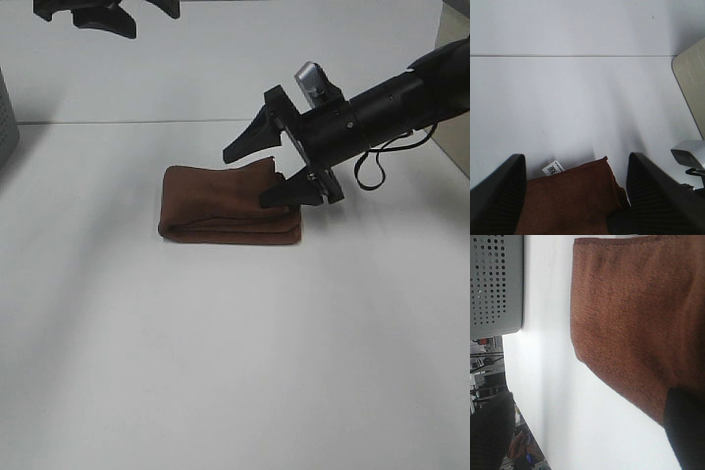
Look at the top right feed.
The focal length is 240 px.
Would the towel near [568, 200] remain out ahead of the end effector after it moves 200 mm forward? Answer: no
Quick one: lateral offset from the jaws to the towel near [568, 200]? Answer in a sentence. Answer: The left/right displacement of the towel near [568, 200] relative to the tool tip is 8 mm left.
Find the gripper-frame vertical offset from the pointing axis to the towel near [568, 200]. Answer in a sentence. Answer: In the end effector frame, the vertical misalignment between the approach axis and the towel near [568, 200] is 152 mm down.
